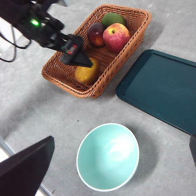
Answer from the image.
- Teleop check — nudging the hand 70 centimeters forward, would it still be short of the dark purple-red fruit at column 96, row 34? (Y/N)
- N.
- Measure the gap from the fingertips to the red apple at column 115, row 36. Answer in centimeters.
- Around 38.3 centimeters.
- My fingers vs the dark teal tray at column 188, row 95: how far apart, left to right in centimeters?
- 14.4 centimeters to the right.
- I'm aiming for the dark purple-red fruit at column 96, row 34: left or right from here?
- Left.
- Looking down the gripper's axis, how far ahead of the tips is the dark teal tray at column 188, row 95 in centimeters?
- Around 27.2 centimeters.
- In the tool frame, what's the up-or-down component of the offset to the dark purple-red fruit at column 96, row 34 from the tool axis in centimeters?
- 4.7 centimeters up.
